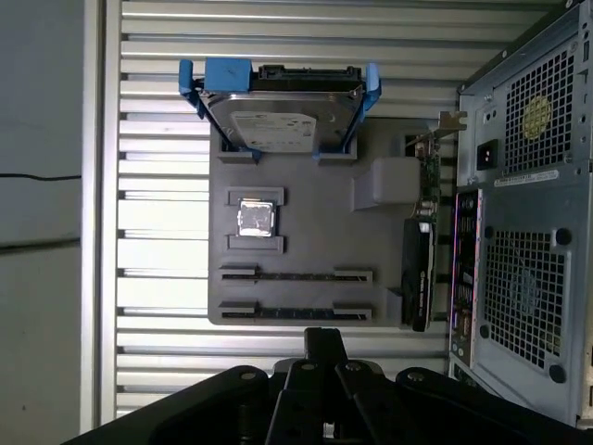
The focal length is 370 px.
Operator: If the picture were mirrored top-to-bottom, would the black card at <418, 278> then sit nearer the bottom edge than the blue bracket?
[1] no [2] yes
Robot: 1
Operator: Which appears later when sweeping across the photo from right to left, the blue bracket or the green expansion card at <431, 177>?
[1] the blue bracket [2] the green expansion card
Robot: 1
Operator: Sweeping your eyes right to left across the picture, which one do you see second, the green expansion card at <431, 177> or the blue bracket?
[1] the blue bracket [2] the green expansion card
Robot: 1
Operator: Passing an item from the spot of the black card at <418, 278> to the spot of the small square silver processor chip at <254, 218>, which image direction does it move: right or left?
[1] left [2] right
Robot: 1
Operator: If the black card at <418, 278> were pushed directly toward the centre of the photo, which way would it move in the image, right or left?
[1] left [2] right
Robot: 1
